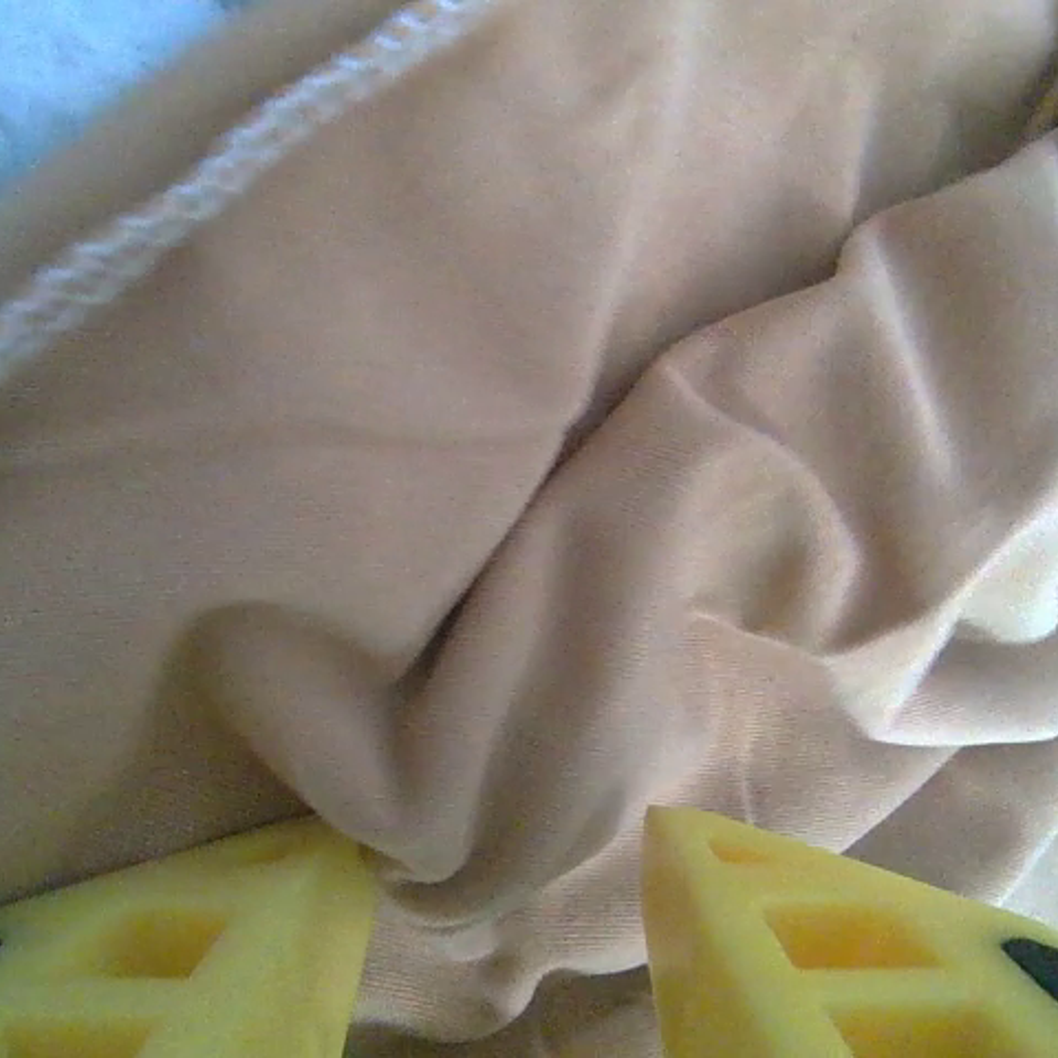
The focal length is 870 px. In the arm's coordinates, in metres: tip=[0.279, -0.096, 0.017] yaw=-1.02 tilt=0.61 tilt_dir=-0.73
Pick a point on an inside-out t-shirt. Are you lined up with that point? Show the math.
Inside-out t-shirt: at (494, 441)
Spot straight below the gripper: (494, 855)
Gap right in the picture ≈ -0.001 m
Gap up in the picture ≈ 0.045 m
Picture right, in the arm's axes = (cos(yaw), sin(yaw)) = (cos(-1.02), sin(-1.02)) = (0.523, -0.852)
Picture up, in the arm's axes = (-sin(yaw), cos(yaw)) = (0.852, 0.523)
Move = gap right × picture right + gap up × picture up = -0.001 × (0.523, -0.852) + 0.045 × (0.852, 0.523) = (0.038, 0.024) m
New position = tip + move = (0.279, -0.096) + (0.038, 0.024) = (0.317, -0.072) m
Distance to move = √(0.038² + 0.024²) = 0.045 m
Lined up (within 0.02 m)? 0.045 ≥ 0.02, so no
